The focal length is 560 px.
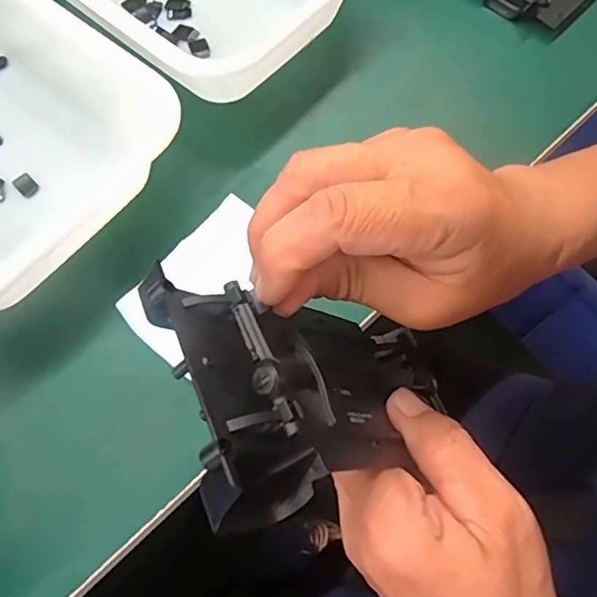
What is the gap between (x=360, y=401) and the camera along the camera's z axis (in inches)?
8.86

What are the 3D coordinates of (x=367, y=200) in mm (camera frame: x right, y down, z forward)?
(21, -30, 168)

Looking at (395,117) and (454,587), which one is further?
(395,117)

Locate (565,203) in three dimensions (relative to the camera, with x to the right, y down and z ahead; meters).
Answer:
(0.109, -0.039, 0.224)

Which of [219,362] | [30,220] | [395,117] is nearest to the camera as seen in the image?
[219,362]

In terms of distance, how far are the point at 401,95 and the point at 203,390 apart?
0.313m

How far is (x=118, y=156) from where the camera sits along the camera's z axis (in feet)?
1.135

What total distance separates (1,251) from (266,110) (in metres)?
0.190

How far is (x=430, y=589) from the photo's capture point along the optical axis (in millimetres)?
199

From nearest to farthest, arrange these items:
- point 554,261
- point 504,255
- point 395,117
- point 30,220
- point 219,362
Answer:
point 219,362 → point 504,255 → point 554,261 → point 30,220 → point 395,117

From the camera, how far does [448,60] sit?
0.399 metres

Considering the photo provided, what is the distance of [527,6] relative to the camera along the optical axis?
40.5 cm

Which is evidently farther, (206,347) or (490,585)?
(490,585)

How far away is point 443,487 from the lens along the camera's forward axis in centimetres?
21.7

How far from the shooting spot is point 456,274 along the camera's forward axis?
0.611 feet

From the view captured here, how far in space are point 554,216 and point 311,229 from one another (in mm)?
109

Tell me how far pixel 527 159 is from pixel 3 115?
368 mm

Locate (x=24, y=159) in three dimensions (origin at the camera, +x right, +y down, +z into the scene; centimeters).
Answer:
(-17.9, -9.1, 35.4)

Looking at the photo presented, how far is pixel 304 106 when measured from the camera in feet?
1.241

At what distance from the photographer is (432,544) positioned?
0.199 m

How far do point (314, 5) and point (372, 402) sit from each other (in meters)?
0.278

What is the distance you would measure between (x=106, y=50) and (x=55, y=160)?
0.080 metres

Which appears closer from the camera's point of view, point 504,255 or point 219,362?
point 219,362
